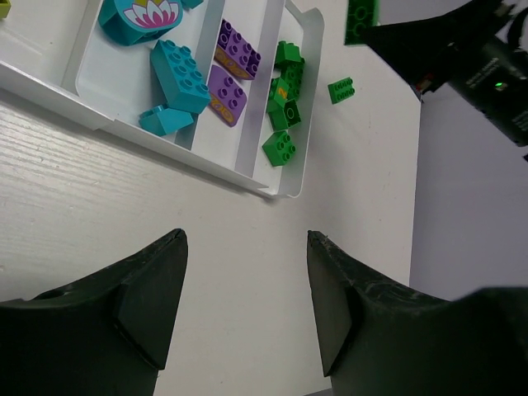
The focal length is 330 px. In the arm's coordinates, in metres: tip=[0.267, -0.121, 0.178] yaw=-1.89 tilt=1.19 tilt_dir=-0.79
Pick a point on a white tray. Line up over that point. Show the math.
White tray: pixel (59, 62)
Going straight down, the gripper lands at: (97, 233)
Gap right in the picture ~ -0.036 m
Gap up in the picture ~ 0.128 m
Picture right, in the arm's axes = (cos(yaw), sin(yaw)) = (cos(-1.89), sin(-1.89)) = (-0.314, -0.949)
Picture up, in the arm's axes = (-sin(yaw), cos(yaw)) = (0.949, -0.314)
Move = gap right * picture right + gap up * picture up = -0.036 * (-0.314, -0.949) + 0.128 * (0.949, -0.314) = (0.133, -0.006) m
Target = tip + move = (0.267, -0.121) + (0.133, -0.006) = (0.400, -0.127) m
Length of the move = sqrt(0.133**2 + (-0.006)**2) = 0.133 m
Lined up before moving (within 0.02 m)? 0.133 >= 0.02, so no
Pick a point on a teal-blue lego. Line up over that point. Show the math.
Teal-blue lego: pixel (184, 87)
Going straight down, the gripper lands at: (97, 233)
Gap right in the picture ~ 0.040 m
Gap up in the picture ~ 0.120 m
Picture right, in the arm's axes = (cos(yaw), sin(yaw)) = (cos(-1.89), sin(-1.89)) = (-0.314, -0.949)
Picture up, in the arm's axes = (-sin(yaw), cos(yaw)) = (0.949, -0.314)
Move = gap right * picture right + gap up * picture up = 0.040 * (-0.314, -0.949) + 0.120 * (0.949, -0.314) = (0.101, -0.076) m
Target = tip + move = (0.267, -0.121) + (0.101, -0.076) = (0.368, -0.197) m
Length of the move = sqrt(0.101**2 + (-0.076)**2) = 0.126 m
Lined up before moving (within 0.02 m)? 0.126 >= 0.02, so no
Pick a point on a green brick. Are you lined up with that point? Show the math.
Green brick: pixel (279, 148)
Going straight down, the gripper lands at: (97, 233)
Gap right in the picture ~ 0.193 m
Gap up in the picture ~ 0.101 m
Picture right, in the arm's axes = (cos(yaw), sin(yaw)) = (cos(-1.89), sin(-1.89)) = (-0.314, -0.949)
Picture up, in the arm's axes = (-sin(yaw), cos(yaw)) = (0.949, -0.314)
Move = gap right * picture right + gap up * picture up = 0.193 * (-0.314, -0.949) + 0.101 * (0.949, -0.314) = (0.035, -0.215) m
Target = tip + move = (0.267, -0.121) + (0.035, -0.215) = (0.302, -0.336) m
Length of the move = sqrt(0.035**2 + (-0.215)**2) = 0.218 m
Lined up (within 0.02 m)? 0.218 >= 0.02, so no
